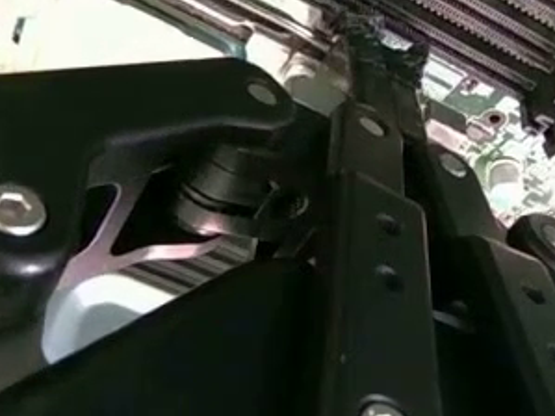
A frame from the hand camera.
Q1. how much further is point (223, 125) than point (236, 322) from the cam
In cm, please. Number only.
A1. 2.4

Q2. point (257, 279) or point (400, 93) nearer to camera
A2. point (257, 279)

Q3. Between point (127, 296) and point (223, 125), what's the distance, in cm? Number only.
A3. 15.0

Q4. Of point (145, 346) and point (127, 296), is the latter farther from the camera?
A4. yes

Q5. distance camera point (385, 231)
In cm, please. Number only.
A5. 9.2

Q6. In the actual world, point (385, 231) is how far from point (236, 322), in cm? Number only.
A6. 2.4

